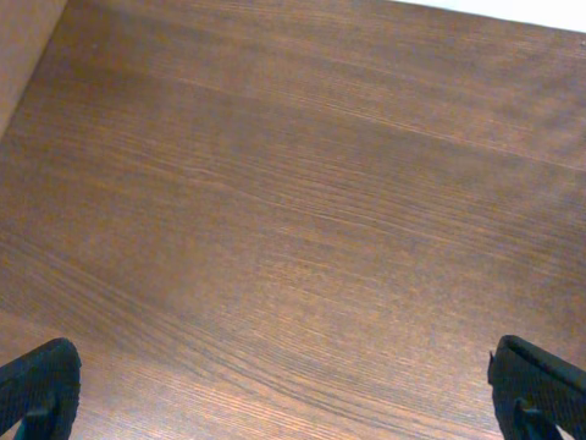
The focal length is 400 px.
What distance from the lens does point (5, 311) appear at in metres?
0.396

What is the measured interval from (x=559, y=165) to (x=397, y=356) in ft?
0.768

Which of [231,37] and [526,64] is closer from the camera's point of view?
[526,64]

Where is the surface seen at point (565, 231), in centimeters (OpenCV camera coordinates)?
(24.6, 1.0, 35.0)

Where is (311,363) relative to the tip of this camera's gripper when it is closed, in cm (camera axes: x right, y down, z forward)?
(1.6, 9.3, 25.3)

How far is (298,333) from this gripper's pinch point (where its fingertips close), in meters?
0.270

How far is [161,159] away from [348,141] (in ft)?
0.638

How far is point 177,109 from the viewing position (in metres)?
0.429

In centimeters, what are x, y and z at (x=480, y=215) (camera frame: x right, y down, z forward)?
(17.3, -0.4, 36.3)

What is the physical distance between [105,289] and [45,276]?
0.220ft

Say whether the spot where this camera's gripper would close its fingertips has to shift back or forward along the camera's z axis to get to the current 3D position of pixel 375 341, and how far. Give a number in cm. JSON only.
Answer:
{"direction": "forward", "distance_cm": 25.2}

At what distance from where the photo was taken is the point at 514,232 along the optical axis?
35.6 centimetres

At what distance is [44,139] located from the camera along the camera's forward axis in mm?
440

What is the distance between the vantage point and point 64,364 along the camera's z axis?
80 mm

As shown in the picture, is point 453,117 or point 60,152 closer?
point 453,117

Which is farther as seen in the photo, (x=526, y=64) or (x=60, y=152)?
(x=60, y=152)

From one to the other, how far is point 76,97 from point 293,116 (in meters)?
0.251

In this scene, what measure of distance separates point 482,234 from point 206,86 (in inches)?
12.56

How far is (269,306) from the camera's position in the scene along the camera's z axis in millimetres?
365

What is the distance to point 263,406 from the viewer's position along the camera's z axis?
34.5cm

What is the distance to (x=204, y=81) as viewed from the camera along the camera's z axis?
0.434 meters

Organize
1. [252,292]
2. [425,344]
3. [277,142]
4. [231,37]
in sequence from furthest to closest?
[231,37], [277,142], [252,292], [425,344]

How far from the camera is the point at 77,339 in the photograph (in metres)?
0.379

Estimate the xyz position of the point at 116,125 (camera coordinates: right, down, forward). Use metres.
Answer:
(-0.192, -0.103, 0.433)

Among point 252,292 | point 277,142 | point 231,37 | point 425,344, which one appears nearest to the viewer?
point 425,344

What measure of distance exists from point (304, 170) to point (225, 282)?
0.133 meters

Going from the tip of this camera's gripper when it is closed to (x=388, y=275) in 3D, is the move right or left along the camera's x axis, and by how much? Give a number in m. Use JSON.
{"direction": "right", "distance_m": 0.087}
